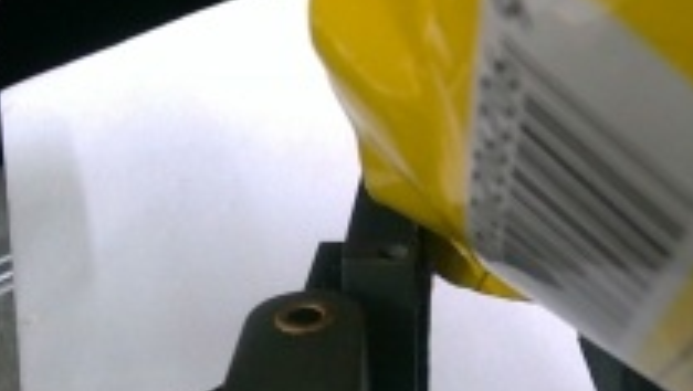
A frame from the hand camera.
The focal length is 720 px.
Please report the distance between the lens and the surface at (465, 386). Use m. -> 0.220 m
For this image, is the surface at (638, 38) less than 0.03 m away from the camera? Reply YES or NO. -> NO
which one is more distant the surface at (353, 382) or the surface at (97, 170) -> the surface at (97, 170)
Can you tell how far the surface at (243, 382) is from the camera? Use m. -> 0.071 m
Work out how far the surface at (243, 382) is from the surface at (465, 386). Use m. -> 0.162 m
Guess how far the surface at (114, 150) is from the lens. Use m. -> 0.334 m
